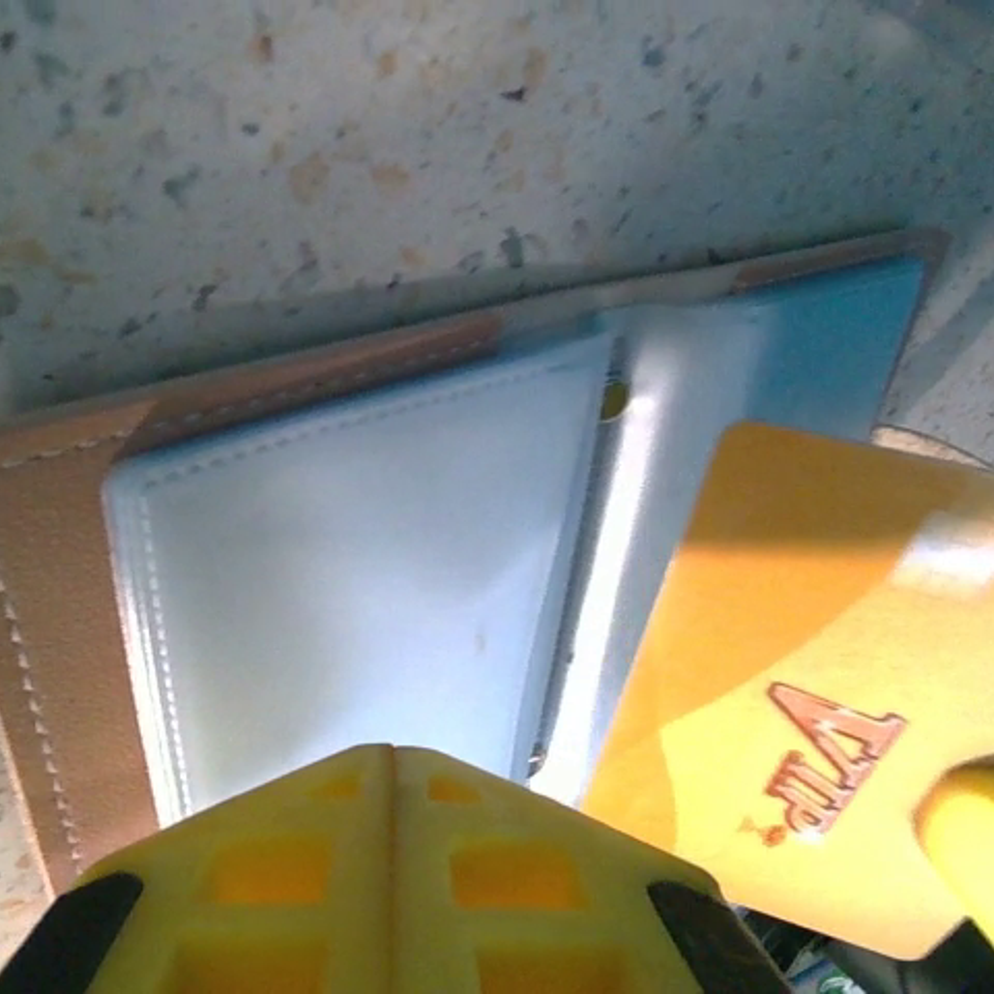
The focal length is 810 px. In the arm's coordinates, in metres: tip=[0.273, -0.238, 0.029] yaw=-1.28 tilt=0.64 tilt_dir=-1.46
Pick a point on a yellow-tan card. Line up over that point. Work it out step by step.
Yellow-tan card: pixel (798, 663)
Spot straight below the gripper: (337, 728)
Error right in the image ≈ 0.049 m
Error up in the image ≈ 0.007 m
Image right, in the arm's axes = (cos(yaw), sin(yaw)) = (cos(-1.28), sin(-1.28)) = (0.287, -0.958)
Image up, in the arm's axes = (-sin(yaw), cos(yaw)) = (0.958, 0.287)
Move = error right × image right + error up × image up = 0.049 × (0.287, -0.958) + 0.007 × (0.958, 0.287) = (0.021, -0.045) m
Goal = tip + move = (0.273, -0.238) + (0.021, -0.045) = (0.294, -0.283) m
Distance to move = √(0.021² + (-0.045)²) = 0.050 m
Lined up before moving (within 0.02 m)? 0.050 ≥ 0.02, so no
